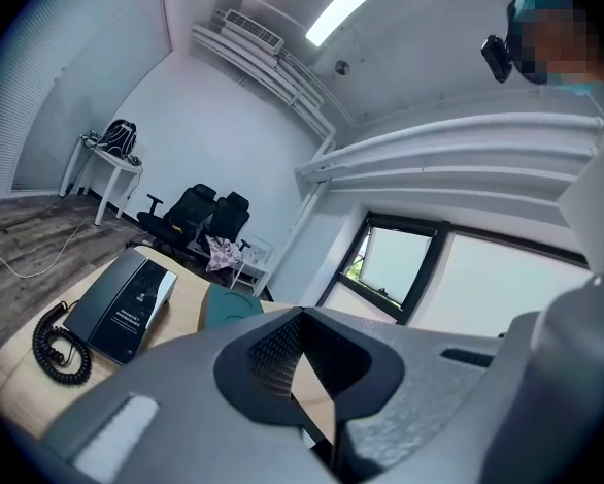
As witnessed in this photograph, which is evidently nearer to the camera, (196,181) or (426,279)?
(426,279)

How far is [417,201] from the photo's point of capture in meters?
1.171

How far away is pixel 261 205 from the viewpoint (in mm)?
2372

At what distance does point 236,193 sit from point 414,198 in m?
2.179

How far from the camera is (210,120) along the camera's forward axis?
168.0 cm

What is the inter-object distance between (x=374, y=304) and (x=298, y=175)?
2.240 metres

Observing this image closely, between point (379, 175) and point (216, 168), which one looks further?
point (216, 168)

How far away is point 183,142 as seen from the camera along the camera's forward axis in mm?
1603

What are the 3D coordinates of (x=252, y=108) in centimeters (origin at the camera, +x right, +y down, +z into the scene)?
(-79.4, -206.4, 189.4)

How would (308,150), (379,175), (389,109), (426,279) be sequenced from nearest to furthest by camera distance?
1. (426,279)
2. (379,175)
3. (389,109)
4. (308,150)

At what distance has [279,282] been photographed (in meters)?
2.341

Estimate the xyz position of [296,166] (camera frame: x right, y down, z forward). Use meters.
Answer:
(-0.100, -1.287, 2.483)

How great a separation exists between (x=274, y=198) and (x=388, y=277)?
198.8 cm

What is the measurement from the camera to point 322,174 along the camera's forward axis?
6.864ft

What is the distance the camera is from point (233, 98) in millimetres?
1716

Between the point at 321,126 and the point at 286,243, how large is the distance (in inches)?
76.87

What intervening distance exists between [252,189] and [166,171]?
49.54 inches

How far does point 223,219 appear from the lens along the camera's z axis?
6.587 feet

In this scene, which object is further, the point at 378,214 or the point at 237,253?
the point at 237,253

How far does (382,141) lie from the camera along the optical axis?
1.011 metres

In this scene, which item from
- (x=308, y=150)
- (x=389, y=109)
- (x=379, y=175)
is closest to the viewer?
(x=379, y=175)

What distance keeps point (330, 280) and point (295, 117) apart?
270.3 cm

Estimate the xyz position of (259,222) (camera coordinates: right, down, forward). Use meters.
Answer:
(-0.682, -0.309, 2.416)
